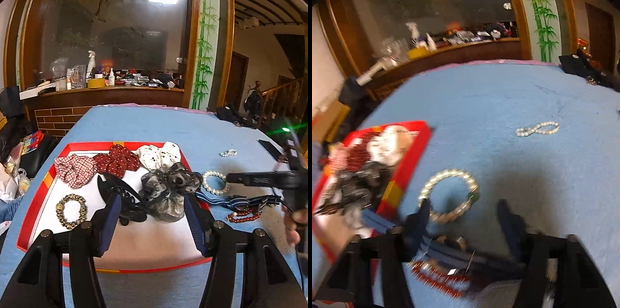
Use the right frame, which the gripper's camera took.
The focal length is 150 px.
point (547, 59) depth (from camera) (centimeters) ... 62.2
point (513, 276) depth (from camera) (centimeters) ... 8.7
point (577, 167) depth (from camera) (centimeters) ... 14.7
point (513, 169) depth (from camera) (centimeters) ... 16.9
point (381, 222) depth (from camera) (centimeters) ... 11.8
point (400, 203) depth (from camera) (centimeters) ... 16.8
